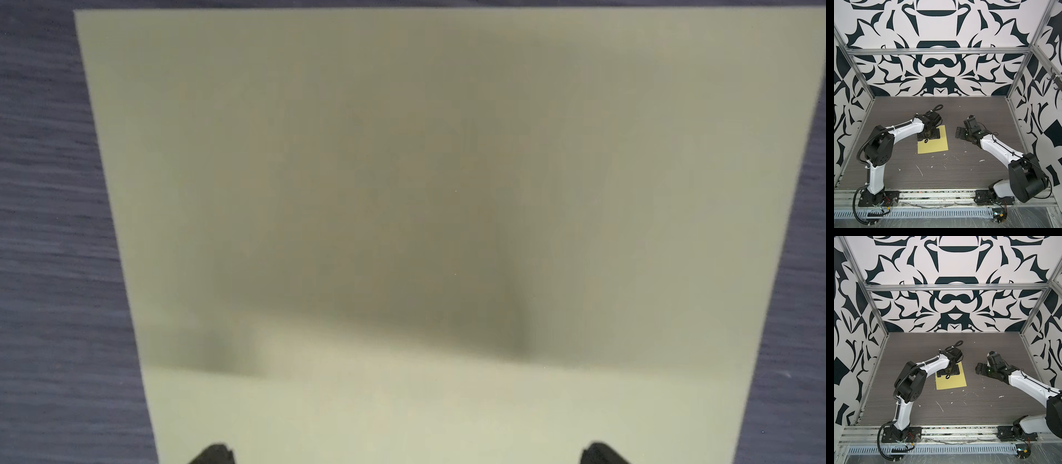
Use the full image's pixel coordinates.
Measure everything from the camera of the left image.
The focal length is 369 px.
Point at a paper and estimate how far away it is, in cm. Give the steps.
Position in the image: (432, 198)
Opposite edges: (129, 306), (768, 303)
Span in the image = sqrt((768 - 129)**2 + (306 - 303)**2) = 639 px
Actual span ~ 19.7 cm
Depth = focal length * actual span / span in the image = 369 * 19.7 / 639 = 11.4 cm
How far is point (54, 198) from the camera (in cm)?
10.4
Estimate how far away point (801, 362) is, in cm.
11.9
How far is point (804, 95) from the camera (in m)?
0.101
